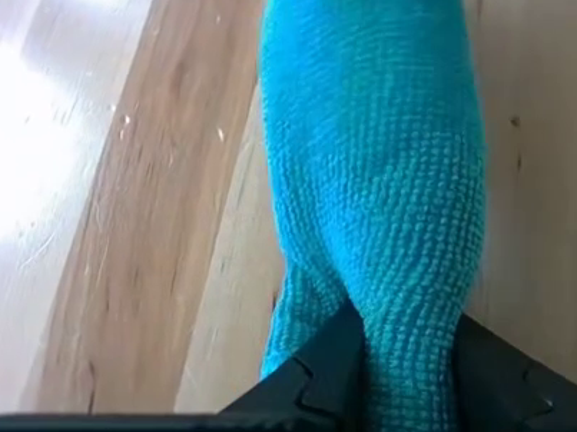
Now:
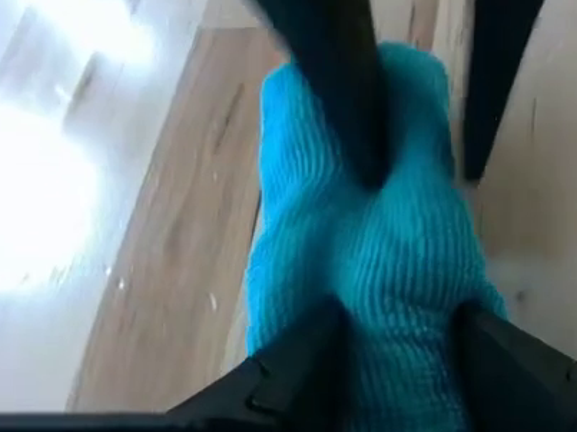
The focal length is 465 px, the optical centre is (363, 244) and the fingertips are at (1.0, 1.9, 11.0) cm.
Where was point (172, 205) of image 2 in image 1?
[176, 46]
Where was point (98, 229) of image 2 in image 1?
[100, 70]
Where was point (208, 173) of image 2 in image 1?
[211, 16]
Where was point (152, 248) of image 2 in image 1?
[156, 87]
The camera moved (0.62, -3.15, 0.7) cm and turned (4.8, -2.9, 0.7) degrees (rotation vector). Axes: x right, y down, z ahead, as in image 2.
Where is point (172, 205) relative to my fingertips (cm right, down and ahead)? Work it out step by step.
Same point in image 1: (176, 46)
Lens distortion: small
Without the rotation = (176, 46) rotated by (-4.8, 2.9, -0.7) degrees = (206, 96)
Shift in y = 96 - 205 = -109 px
Pixels from centre = 96 - 244 = -148 px
Depth = (focal length * move down - pixels from centre * move ahead) / shift = (465 * (-3.15) - (-148) * 0.7) / (-109) = (-1464.75 - (-103.6)) / (-109) = -1361.15 / (-109) = 12.5 cm
Right of the camera = (x - centre x) * depth / focal length = (172 - 363) * 12.5 / 465 = -5.1 cm
Down from the camera = (y - centre y) * depth / focal length = (205 - 244) * 12.5 / 465 = -1.0 cm
Offset = (right, down, depth) - fingertips = (-5.1, -1.0, 12.5) - (1.0, 1.9, 11.0) = (-6.1, -2.9, 1.5) cm
If I closed now, would that point be between the fingertips? no
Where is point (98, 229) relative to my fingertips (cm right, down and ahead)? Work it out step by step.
Same point in image 1: (100, 70)
Lens distortion: small
Without the rotation = (100, 70) rotated by (-4.8, 2.9, -0.7) degrees = (135, 120)
Shift in y = 120 - 229 = -109 px
Pixels from centre = 120 - 244 = -124 px
Depth = (focal length * move down - pixels from centre * move ahead) / shift = (465 * (-3.15) - (-124) * 0.7) / (-109) = (-1464.75 - (-86.8)) / (-109) = -1377.95 / (-109) = 12.6 cm
Right of the camera = (x - centre x) * depth / focal length = (98 - 363) * 12.6 / 465 = -7.2 cm
Down from the camera = (y - centre y) * depth / focal length = (229 - 244) * 12.6 / 465 = -0.4 cm
Offset = (right, down, depth) - fingertips = (-7.2, -0.4, 12.6) - (1.0, 1.9, 11.0) = (-8.2, -2.3, 1.6) cm
If I closed now, would that point be between the fingertips? no
